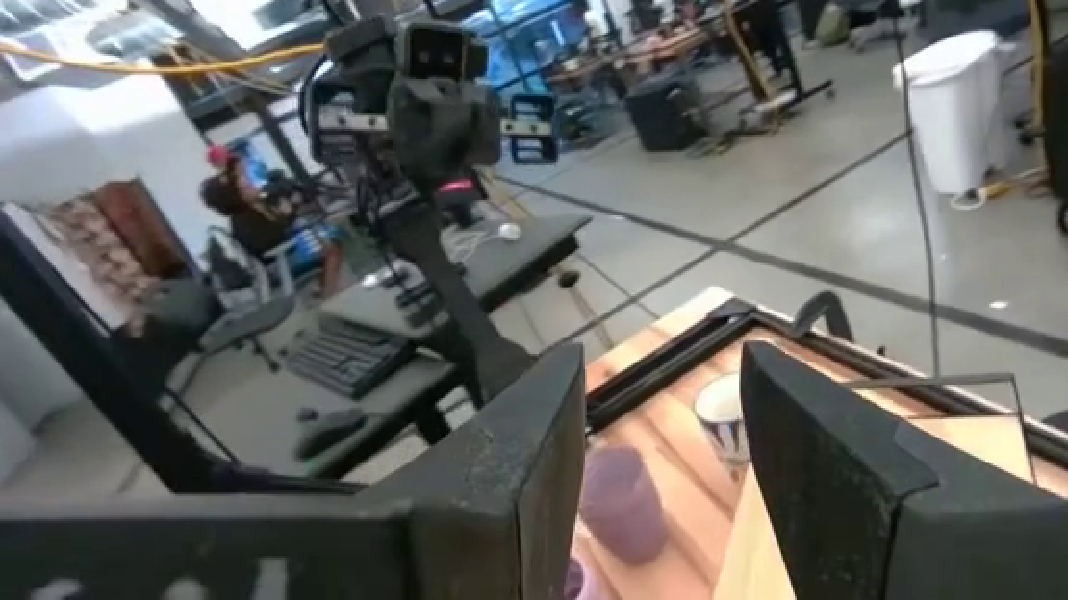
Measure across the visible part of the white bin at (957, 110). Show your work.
Physical span ≈ 64.7 cm
Edge pixels: (929, 178), (958, 35)
Span in pixels = √((958 − 929)² + (178 − 35)²) = 146 px
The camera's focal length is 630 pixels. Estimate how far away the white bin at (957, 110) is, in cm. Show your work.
Distance = focal length × physical span / span in pixels = 630 × 64.7 / 146 = 279.2 cm
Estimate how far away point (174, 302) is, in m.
3.430
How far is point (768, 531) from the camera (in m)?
0.457
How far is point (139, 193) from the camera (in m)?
4.519
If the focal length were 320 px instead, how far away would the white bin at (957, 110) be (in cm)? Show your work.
Distance = focal length × physical span / span in pixels = 320 × 64.7 / 146 = 141.8 cm
